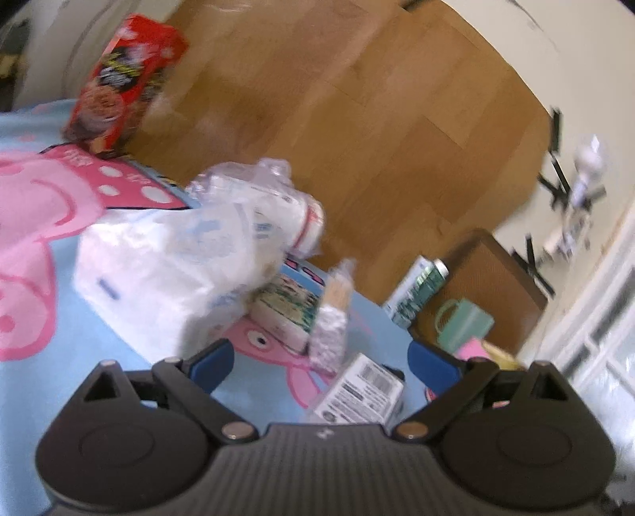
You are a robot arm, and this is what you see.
From where this photo was taken, how far away is the green mug at pixel column 464, row 322, in cm?
50.3 cm
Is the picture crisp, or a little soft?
A little soft and hazy.
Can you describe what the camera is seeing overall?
A dark gripper reaches in from the bottom of a tilted view of a surface covered with a blue and pink cartoon cloth. Several packaged items lie on the cloth, including a red packet, a white plastic-wrapped pack and some small boxes, with a green mug further back. Wood-patterned flooring and a pale wall fill the background.
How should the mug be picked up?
Gently, by its handle or rim.
